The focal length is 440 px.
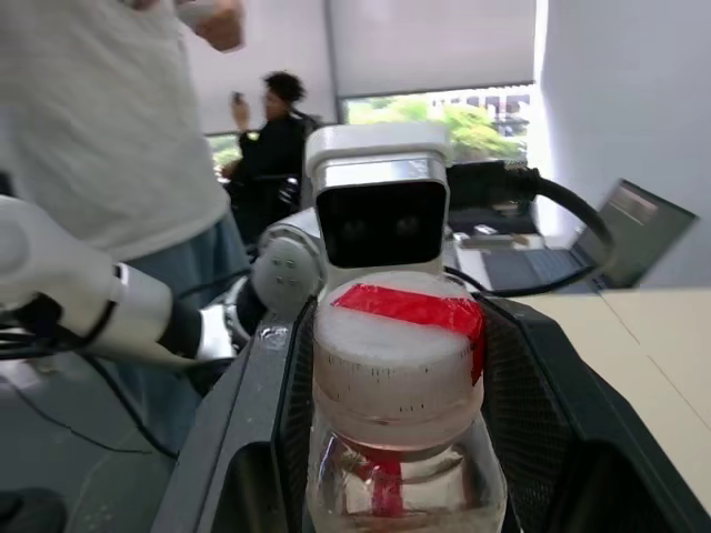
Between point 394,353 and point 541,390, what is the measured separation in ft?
0.082

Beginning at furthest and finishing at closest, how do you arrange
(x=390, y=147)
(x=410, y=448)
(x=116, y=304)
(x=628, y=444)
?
(x=116, y=304), (x=390, y=147), (x=410, y=448), (x=628, y=444)

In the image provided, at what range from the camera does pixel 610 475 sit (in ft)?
0.195

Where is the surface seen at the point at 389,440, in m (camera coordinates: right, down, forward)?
(0.008, 0.034, 0.085)

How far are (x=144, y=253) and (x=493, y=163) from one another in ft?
2.468

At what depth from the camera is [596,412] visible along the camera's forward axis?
2.41 inches

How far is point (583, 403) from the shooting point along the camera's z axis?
0.062 metres

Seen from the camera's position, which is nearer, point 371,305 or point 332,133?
point 371,305

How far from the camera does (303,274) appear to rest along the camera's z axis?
0.273 metres

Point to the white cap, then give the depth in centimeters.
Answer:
(393, 344), 8.1 centimeters

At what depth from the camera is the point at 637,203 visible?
100.5 cm

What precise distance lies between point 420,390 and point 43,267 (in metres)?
0.257

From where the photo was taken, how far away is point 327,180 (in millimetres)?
133

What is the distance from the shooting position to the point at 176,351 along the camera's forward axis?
0.328 metres

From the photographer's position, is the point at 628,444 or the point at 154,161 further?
the point at 154,161

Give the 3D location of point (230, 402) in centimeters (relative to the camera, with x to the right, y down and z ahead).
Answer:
(-1.8, 2.0, 6.5)

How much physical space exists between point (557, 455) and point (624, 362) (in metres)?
0.505

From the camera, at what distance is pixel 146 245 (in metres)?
0.781
